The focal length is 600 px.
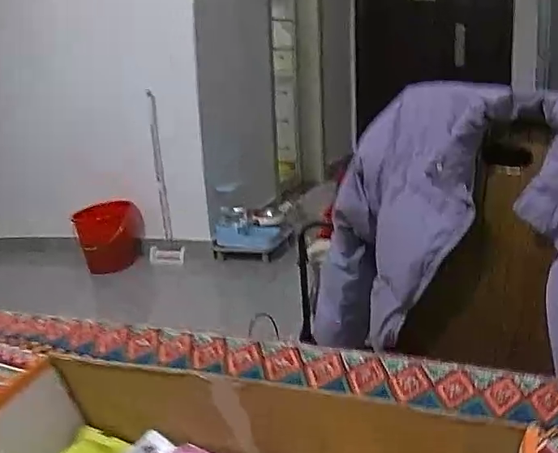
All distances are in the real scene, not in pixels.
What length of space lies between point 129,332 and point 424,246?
23.52 inches

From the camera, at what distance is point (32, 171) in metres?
3.197

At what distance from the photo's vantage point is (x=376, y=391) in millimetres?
440

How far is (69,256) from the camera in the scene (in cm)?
318.9

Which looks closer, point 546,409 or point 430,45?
point 546,409

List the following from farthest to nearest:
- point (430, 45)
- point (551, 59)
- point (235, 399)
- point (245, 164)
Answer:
1. point (430, 45)
2. point (245, 164)
3. point (551, 59)
4. point (235, 399)

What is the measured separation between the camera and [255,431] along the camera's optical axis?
1.138 ft

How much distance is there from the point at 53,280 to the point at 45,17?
1364mm

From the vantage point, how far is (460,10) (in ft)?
13.634

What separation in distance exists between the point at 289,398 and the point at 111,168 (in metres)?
2.826

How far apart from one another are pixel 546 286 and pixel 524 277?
0.074m

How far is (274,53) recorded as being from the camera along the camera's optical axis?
349.4 cm

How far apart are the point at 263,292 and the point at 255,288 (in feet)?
0.145

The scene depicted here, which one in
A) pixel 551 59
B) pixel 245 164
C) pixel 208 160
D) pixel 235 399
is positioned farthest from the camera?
pixel 245 164

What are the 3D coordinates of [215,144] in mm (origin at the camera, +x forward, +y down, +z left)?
(2902, -402, 309)

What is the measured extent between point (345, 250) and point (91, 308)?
1.653 meters

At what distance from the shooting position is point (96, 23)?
9.053 feet

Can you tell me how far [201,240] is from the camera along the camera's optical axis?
2.939m

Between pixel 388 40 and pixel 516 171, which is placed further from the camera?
pixel 388 40

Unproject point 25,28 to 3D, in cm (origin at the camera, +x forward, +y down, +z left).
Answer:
(292.1, -112.5, 135.1)

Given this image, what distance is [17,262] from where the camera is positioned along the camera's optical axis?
3.231 metres

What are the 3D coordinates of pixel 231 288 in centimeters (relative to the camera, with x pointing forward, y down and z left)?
(257.5, 25.9, 20.2)
